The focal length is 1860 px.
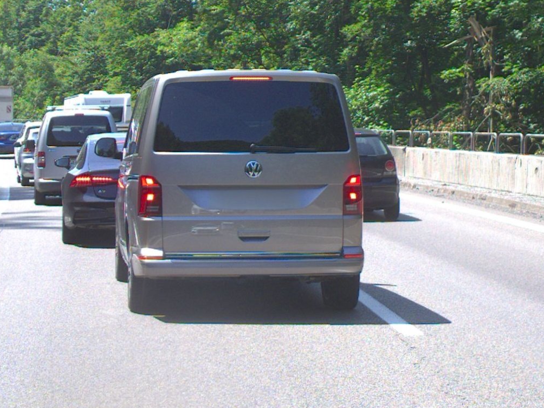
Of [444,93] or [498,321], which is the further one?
[444,93]

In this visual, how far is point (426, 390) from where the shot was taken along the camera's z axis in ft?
35.4

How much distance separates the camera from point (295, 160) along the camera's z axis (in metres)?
13.9

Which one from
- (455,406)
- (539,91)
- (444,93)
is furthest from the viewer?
(444,93)

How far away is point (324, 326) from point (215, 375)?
8.93 feet

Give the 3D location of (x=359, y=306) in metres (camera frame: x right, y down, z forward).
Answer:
(0.68, 0.79, 14.49)

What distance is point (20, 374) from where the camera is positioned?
11402 mm

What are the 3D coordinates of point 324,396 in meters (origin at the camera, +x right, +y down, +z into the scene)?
(0.30, 1.08, 10.56)

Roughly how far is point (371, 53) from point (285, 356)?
65.1 meters

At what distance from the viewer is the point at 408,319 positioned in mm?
14659

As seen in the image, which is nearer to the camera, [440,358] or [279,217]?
[440,358]

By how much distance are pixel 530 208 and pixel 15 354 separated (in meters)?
19.8

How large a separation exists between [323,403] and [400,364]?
67.5 inches

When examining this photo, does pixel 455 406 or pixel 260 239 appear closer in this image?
pixel 455 406

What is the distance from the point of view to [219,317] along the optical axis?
48.5 feet

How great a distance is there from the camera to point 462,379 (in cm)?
1137

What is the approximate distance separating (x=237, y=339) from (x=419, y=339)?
131 centimetres

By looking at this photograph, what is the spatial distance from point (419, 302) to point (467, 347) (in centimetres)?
311

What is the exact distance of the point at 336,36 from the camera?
248 feet

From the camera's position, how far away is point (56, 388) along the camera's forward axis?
10898 mm

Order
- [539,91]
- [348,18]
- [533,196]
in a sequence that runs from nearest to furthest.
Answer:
1. [533,196]
2. [539,91]
3. [348,18]

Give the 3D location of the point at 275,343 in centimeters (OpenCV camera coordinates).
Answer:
(2, 98, 1314)

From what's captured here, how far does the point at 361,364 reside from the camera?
11.9m
